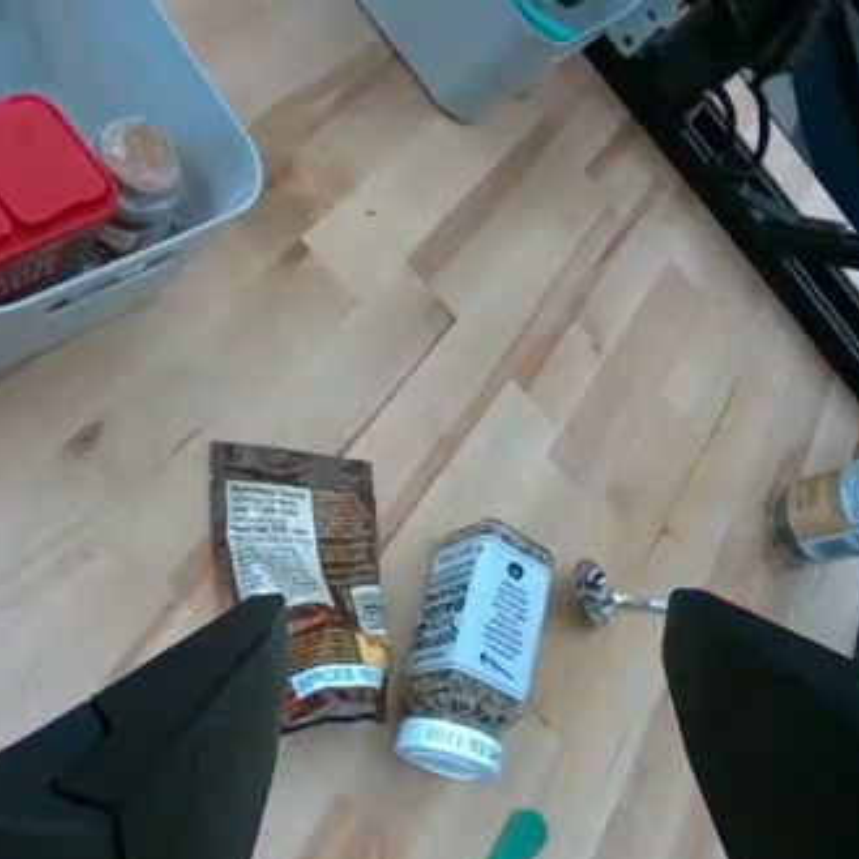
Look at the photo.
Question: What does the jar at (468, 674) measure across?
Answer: roughly 5.2 centimeters

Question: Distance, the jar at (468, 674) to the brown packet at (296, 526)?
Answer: roughly 9.7 centimeters

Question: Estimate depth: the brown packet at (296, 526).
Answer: roughly 36.8 centimeters

